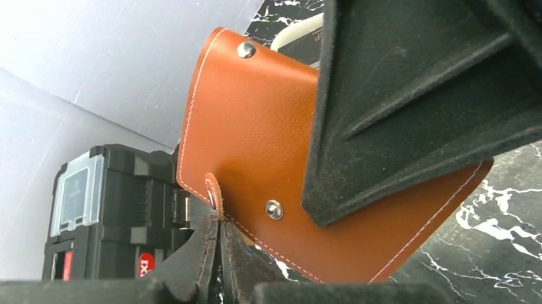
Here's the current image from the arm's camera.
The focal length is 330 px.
The brown card holder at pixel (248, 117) is positioned to the gripper's right.
The approach-axis offset between the TCP and the brown card holder is 1.9 centimeters.
